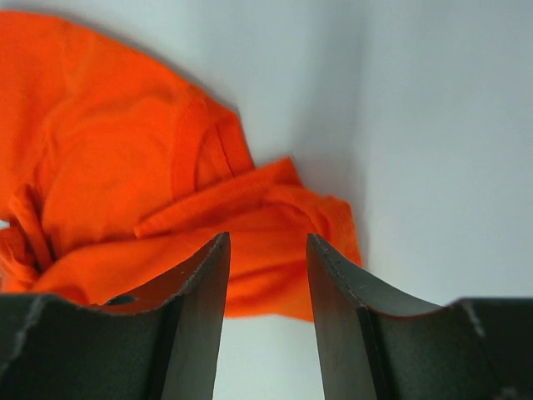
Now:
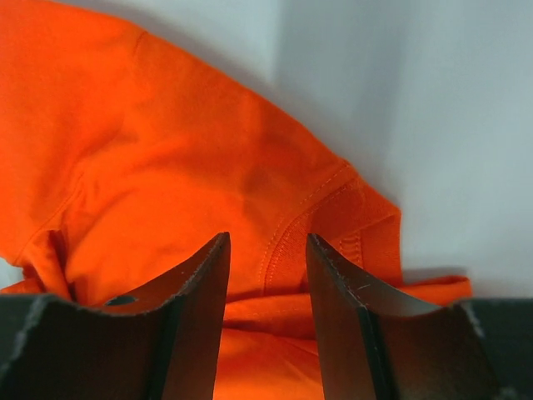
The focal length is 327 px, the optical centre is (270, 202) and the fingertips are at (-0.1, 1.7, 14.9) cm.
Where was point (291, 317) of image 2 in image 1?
[192, 215]
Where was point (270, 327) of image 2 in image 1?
[181, 229]
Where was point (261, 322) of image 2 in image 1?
[175, 226]
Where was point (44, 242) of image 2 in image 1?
[22, 194]
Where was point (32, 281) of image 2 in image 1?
[15, 229]
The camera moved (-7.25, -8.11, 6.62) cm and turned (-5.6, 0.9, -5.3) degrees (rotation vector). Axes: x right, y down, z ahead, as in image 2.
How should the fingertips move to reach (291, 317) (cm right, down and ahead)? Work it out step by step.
In image 1: (192, 215)
Lens distortion: small
Corrected for the turn = (192, 215) rotated by (5.6, -0.9, 5.3) degrees = (187, 175)
Shift in y = 175 - 317 = -142 px
Pixels from centre = 175 - 202 = -27 px
Depth = (focal length * move down - pixels from centre * move ahead) / shift = (327 * (-8.11) - (-27) * 6.62) / (-142) = (-2651.97 - (-178.74)) / (-142) = -2473.23 / (-142) = 17.4 cm
Right of the camera = (x - centre x) * depth / focal length = (291 - 270) * 17.4 / 327 = 1.1 cm
Down from the camera = (y - centre y) * depth / focal length = (317 - 202) * 17.4 / 327 = 6.1 cm
From the fingertips = (right, down, depth) - fingertips = (1.1, 6.1, 17.4) - (-0.1, 1.7, 14.9) = (1.2, 4.4, 2.5) cm
Is that point where the fingertips would close? no
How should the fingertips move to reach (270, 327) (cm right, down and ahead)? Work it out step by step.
In image 1: (181, 229)
Lens distortion: small
Corrected for the turn = (181, 229) rotated by (5.6, -0.9, 5.3) degrees = (175, 188)
Shift in y = 188 - 327 = -139 px
Pixels from centre = 188 - 202 = -14 px
Depth = (focal length * move down - pixels from centre * move ahead) / shift = (327 * (-8.11) - (-14) * 6.62) / (-139) = (-2651.97 - (-92.68)) / (-139) = -2559.29 / (-139) = 18.4 cm
Right of the camera = (x - centre x) * depth / focal length = (270 - 270) * 18.4 / 327 = 0.0 cm
Down from the camera = (y - centre y) * depth / focal length = (327 - 202) * 18.4 / 327 = 7.0 cm
From the fingertips = (right, down, depth) - fingertips = (0.0, 7.0, 18.4) - (-0.1, 1.7, 14.9) = (0.1, 5.3, 3.5) cm
Is that point where the fingertips would close? no
